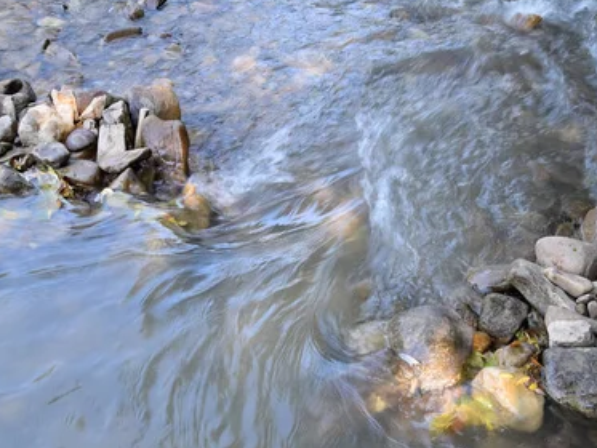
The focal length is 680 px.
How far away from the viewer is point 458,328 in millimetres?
3589

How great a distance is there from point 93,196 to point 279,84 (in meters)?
1.99

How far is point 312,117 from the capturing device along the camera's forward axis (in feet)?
18.2

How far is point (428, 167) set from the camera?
16.2 ft

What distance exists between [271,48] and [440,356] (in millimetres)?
3893

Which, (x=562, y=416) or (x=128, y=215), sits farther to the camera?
(x=128, y=215)

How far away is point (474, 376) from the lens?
345 cm

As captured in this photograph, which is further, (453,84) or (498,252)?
(453,84)

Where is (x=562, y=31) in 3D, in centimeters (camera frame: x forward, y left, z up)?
(640, -251, 183)

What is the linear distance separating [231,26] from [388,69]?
69.0 inches

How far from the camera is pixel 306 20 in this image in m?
6.85

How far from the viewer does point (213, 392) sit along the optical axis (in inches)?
137

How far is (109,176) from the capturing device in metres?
4.92

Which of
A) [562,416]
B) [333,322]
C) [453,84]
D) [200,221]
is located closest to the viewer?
[562,416]

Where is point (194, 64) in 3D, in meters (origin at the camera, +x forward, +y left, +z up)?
(6.24, 0.95, 1.45)

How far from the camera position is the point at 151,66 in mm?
6220

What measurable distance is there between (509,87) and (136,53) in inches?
134

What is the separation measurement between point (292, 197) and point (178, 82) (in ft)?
6.18

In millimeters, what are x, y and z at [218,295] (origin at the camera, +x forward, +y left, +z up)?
(4010, 470, -420)

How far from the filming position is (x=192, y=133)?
5437 millimetres

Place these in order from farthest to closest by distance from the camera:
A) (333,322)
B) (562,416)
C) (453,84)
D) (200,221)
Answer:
(453,84) → (200,221) → (333,322) → (562,416)

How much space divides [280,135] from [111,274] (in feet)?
6.13

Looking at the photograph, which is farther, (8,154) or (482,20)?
(482,20)
